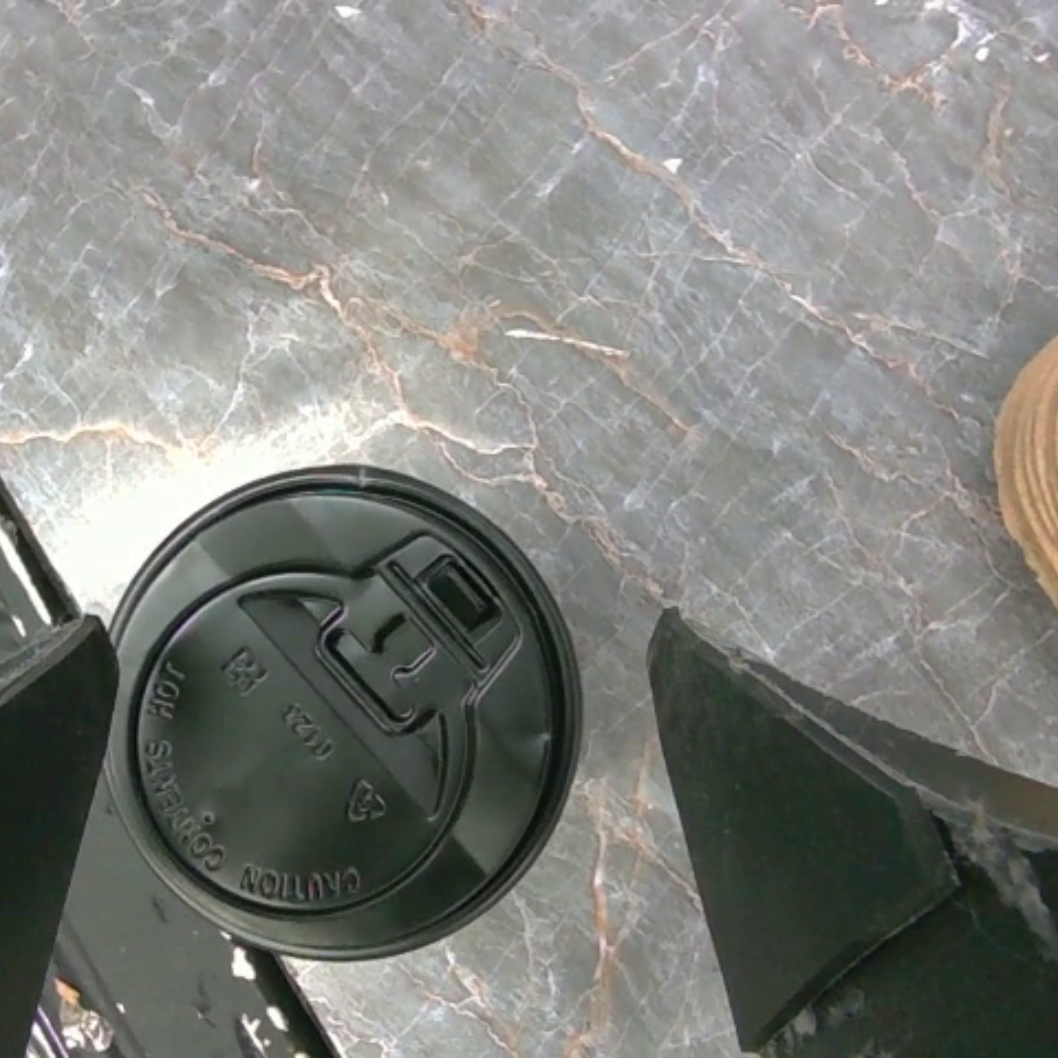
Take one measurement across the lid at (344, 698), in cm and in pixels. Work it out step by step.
Actual span ≈ 8.5 cm
Endpoints: (344, 468), (344, 957)
Span in the image = 957 - 468 = 489 px
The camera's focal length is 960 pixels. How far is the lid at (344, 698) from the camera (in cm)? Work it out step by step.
Distance = focal length * actual span / span in the image = 960 * 8.5 / 489 = 16.7 cm
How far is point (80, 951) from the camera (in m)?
0.271
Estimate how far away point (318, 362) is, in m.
0.275
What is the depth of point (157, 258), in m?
0.282
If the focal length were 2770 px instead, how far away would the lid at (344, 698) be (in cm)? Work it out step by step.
Distance = focal length * actual span / span in the image = 2770 * 8.5 / 489 = 48.1 cm
